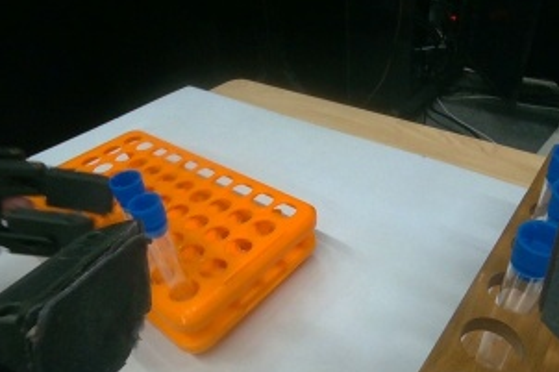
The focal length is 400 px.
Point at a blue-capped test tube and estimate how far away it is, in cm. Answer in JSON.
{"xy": [147, 208], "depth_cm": 19.3}
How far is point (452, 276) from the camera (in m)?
0.288
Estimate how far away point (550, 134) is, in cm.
159.2
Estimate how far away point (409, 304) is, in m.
0.273
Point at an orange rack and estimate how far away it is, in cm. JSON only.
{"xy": [241, 226], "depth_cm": 27.7}
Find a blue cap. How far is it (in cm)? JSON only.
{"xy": [534, 245], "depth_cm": 13.9}
